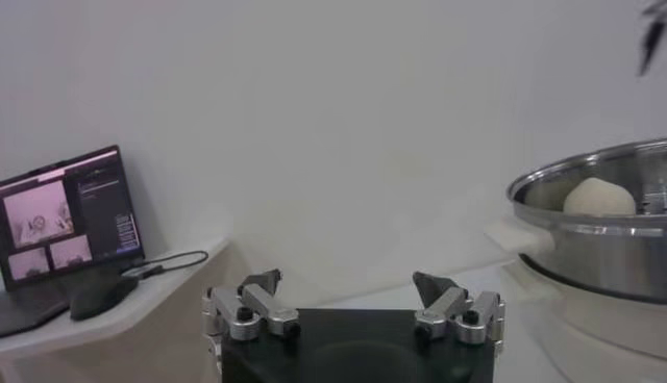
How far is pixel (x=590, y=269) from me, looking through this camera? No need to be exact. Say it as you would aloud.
thirty centimetres
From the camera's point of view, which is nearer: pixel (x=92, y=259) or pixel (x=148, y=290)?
pixel (x=148, y=290)
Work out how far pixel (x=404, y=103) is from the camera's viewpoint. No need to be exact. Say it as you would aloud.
sixty-seven centimetres
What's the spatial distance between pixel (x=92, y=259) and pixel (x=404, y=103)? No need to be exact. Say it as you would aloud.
seventy-four centimetres
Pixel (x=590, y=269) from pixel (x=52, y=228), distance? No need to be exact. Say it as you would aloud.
ninety-six centimetres
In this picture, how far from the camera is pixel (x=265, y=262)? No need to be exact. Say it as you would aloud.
seventy-six centimetres
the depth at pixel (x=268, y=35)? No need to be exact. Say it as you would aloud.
sixty-eight centimetres
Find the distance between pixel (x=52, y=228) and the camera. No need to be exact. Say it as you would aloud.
seventy-five centimetres
